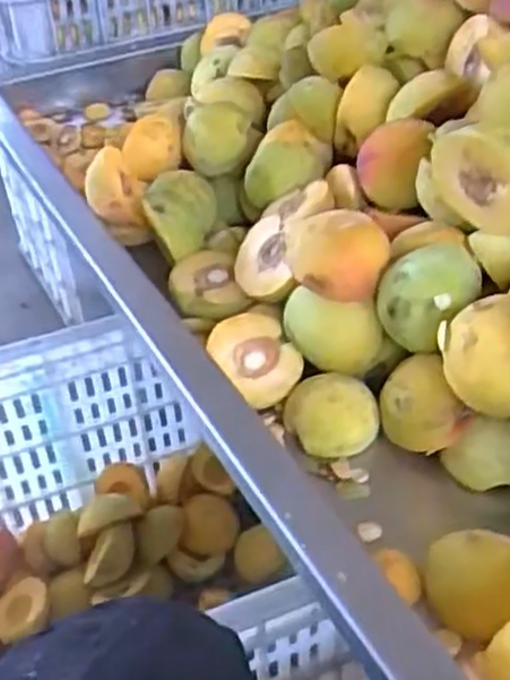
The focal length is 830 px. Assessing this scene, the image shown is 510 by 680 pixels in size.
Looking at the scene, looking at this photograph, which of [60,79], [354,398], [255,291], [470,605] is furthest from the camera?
[60,79]

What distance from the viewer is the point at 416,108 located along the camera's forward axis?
1.934 feet

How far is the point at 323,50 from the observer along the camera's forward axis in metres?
0.64

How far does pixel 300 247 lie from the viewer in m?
0.49

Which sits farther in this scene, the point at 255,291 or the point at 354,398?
the point at 255,291

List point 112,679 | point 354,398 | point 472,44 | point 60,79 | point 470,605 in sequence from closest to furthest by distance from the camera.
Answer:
1. point 112,679
2. point 470,605
3. point 354,398
4. point 472,44
5. point 60,79

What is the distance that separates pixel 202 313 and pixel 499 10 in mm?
303

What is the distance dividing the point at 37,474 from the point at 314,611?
1.274 ft

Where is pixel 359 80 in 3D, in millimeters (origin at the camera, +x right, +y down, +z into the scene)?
(78, -194, 618)

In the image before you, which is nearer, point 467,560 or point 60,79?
point 467,560

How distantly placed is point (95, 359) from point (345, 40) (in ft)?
1.26

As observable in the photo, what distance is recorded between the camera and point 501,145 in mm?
448

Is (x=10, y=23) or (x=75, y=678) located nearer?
(x=75, y=678)

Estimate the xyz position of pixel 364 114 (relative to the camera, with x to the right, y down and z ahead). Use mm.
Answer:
(83, -170, 623)

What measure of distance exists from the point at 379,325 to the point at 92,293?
0.76 m

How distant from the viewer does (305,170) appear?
2.003 feet

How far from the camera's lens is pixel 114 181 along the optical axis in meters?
0.59

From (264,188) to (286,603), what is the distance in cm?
29.6

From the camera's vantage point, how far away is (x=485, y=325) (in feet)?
1.39

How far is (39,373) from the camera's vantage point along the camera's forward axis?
0.80 m

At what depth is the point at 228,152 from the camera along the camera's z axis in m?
0.66

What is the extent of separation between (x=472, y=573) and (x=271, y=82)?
489 millimetres

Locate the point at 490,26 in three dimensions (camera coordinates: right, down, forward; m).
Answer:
(0.165, -0.220, 0.577)
